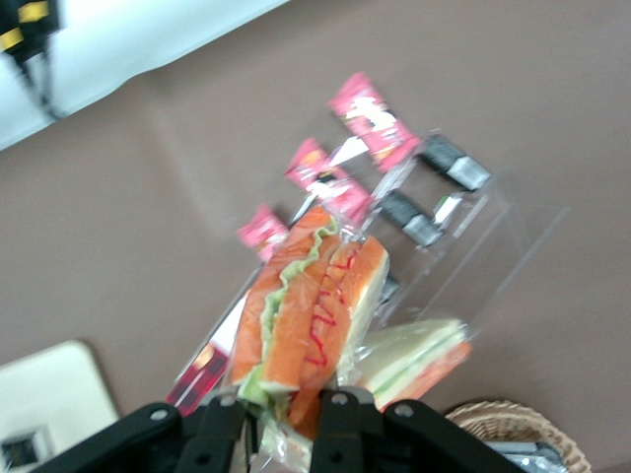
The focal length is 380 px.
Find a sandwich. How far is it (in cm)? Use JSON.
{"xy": [406, 359], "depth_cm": 34.7}
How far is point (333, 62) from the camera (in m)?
0.54
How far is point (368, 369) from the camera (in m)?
0.33
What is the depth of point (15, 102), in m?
0.61
